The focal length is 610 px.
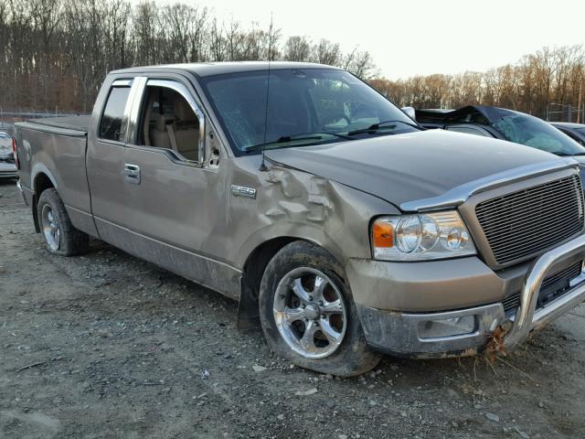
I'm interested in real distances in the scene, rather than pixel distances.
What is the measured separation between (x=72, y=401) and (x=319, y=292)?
60.1 inches

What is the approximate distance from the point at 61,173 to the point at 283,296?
342 centimetres

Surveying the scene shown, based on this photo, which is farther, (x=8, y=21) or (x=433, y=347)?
(x=8, y=21)

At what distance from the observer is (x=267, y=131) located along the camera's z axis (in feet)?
13.6

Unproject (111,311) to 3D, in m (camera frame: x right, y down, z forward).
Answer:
(-1.46, 0.74, 4.91)

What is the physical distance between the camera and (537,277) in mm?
3117

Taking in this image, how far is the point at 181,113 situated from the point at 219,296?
1568 millimetres

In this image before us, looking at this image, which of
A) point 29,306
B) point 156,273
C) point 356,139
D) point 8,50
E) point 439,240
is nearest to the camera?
point 439,240

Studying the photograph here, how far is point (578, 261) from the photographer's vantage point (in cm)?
369

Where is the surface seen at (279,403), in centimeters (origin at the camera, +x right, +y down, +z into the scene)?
(-7, 103, 337)

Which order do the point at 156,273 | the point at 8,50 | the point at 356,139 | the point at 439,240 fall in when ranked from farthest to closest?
the point at 8,50, the point at 156,273, the point at 356,139, the point at 439,240

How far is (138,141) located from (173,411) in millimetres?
2414

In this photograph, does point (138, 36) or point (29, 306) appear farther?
point (138, 36)

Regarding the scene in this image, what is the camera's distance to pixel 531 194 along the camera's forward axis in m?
3.44

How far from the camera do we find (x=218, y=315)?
4.76 m

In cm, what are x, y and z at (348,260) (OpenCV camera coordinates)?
(30, 22, 324)

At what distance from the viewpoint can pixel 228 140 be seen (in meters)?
4.02

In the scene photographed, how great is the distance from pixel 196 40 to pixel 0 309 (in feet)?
249

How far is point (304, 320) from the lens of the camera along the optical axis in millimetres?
3701

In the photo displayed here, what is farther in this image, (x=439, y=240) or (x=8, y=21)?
(x=8, y=21)

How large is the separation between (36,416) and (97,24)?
76599 millimetres

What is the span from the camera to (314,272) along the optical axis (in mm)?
3492

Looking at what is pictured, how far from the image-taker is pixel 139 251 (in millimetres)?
5094
